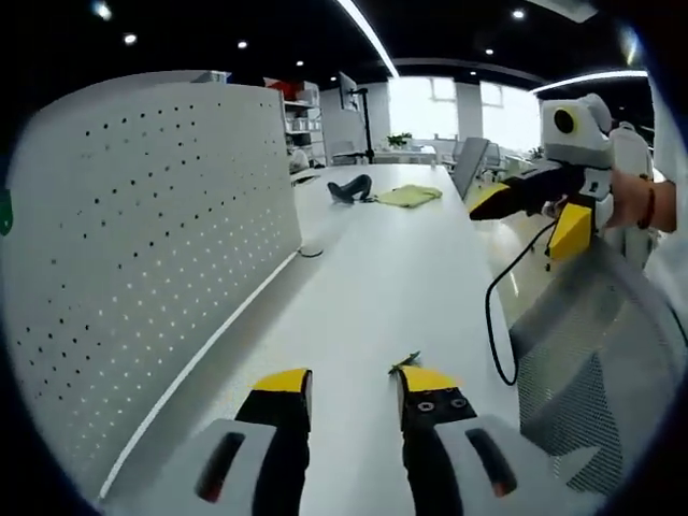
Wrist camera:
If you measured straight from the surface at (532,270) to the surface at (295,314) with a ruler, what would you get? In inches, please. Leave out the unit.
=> 83.5
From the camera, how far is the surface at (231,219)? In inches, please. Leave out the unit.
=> 12.5
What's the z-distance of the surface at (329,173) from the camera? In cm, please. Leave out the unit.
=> 152.9
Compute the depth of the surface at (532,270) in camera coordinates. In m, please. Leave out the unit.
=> 1.562
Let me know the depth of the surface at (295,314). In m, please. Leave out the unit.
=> 0.342
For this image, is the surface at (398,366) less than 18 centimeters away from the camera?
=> Nope.
